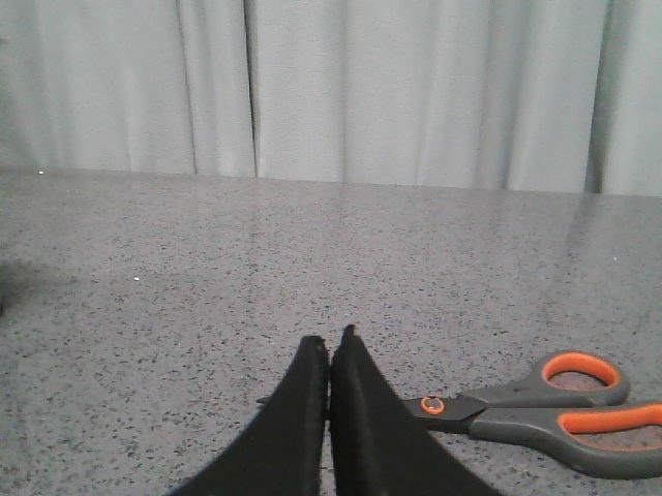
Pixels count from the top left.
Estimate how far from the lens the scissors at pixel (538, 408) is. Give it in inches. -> 9 inches
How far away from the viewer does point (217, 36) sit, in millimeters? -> 542 millimeters
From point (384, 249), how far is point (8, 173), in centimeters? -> 44 centimeters
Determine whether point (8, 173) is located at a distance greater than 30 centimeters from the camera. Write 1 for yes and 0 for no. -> 1
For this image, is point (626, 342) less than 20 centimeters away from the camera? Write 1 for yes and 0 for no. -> 0
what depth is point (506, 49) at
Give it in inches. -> 23 inches
